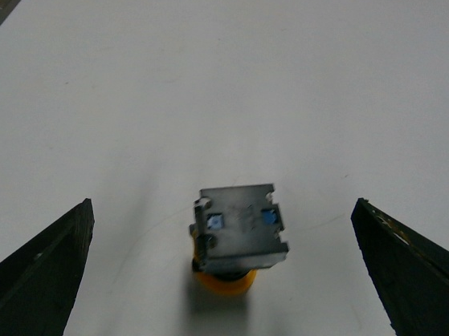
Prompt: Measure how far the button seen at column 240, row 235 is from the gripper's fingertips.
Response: about 1.9 cm

